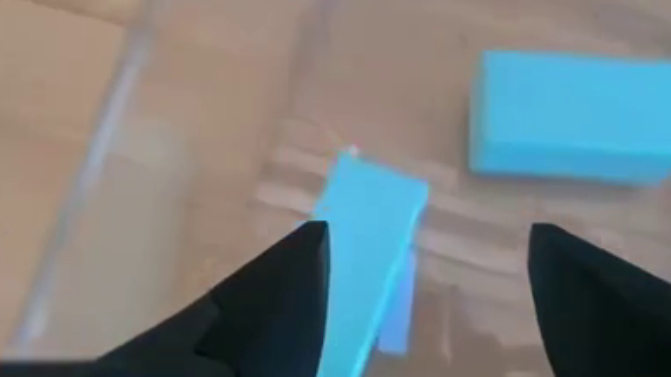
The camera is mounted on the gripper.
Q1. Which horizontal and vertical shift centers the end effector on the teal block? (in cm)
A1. right by 5.2 centimeters, up by 0.7 centimeters

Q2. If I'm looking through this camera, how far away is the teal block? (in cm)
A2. 16.9 centimeters

